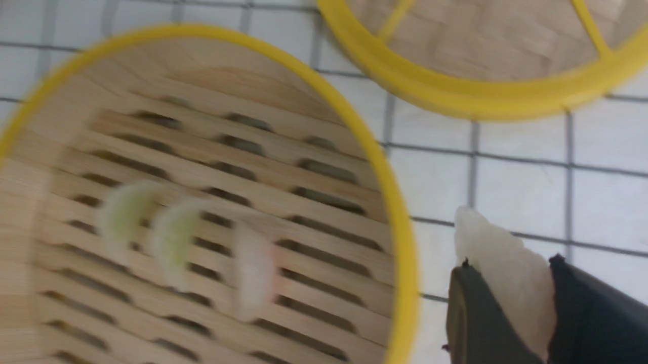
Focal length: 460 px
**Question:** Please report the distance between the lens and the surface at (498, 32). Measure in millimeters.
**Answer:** The camera sees the surface at (498, 32) at a depth of 248 mm.

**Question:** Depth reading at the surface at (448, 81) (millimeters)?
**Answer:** Seen from the camera, the surface at (448, 81) lies at a depth of 243 mm.

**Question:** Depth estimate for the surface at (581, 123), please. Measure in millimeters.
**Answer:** In camera coordinates, the surface at (581, 123) has a depth of 250 mm.

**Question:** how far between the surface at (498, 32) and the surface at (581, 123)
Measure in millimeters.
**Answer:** From the surface at (498, 32) to the surface at (581, 123) it is 67 mm.

